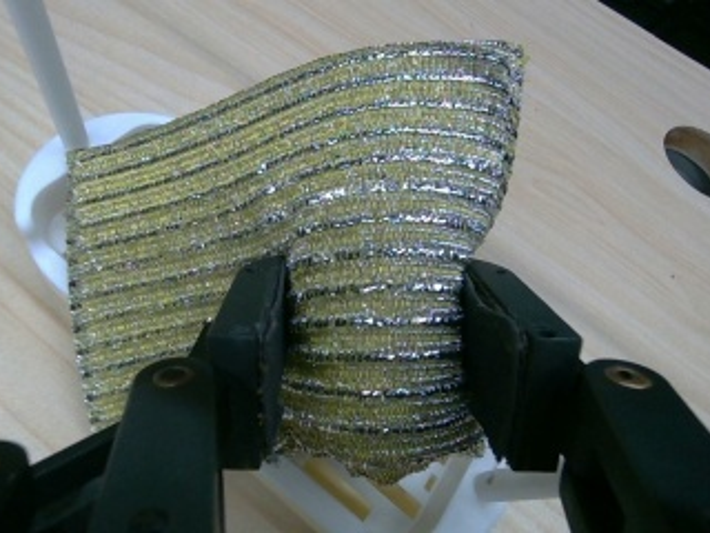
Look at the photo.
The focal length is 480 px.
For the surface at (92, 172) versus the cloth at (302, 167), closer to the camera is the cloth at (302, 167).
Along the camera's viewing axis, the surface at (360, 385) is 8.8 cm out.
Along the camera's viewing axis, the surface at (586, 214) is 22.3 cm out.
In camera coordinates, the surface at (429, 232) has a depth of 9.1 cm.
